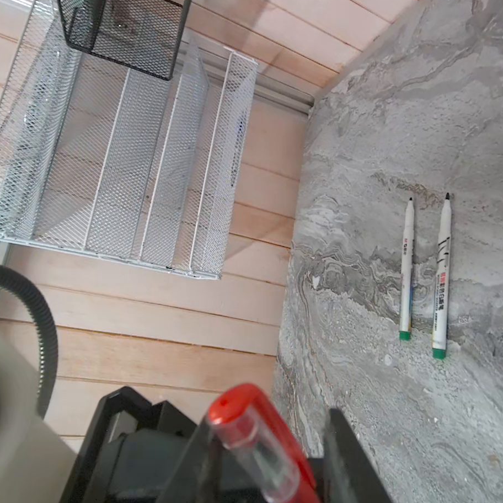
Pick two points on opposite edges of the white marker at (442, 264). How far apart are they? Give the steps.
Real size: about 13.3 cm
Edges: (438, 358), (445, 195)
Size in the image = sqrt((445 - 438)^2 + (358 - 195)^2) = 163 px
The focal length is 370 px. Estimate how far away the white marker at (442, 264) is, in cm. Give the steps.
Distance from the camera = focal length * real size / size in the image = 370 * 13.3 / 163 = 30.2 cm
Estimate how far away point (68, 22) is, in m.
0.425
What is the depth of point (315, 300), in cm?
52.2
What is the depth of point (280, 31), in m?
0.587
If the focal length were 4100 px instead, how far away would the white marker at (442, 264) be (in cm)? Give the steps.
Distance from the camera = focal length * real size / size in the image = 4100 * 13.3 / 163 = 334.5 cm
